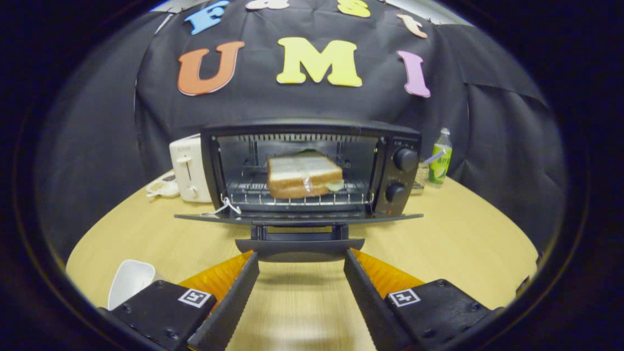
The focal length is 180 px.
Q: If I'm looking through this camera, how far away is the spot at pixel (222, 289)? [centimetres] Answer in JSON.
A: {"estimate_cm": 7.5}
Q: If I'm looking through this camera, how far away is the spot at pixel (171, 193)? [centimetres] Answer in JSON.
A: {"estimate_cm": 36.5}
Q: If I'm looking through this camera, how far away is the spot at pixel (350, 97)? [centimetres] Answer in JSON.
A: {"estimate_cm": 66.7}
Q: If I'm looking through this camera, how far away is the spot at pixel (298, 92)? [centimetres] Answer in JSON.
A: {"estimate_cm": 64.1}
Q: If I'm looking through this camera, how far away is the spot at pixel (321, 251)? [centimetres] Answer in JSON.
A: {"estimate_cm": 14.2}
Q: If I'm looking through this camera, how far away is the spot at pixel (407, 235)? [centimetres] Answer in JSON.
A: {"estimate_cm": 27.8}
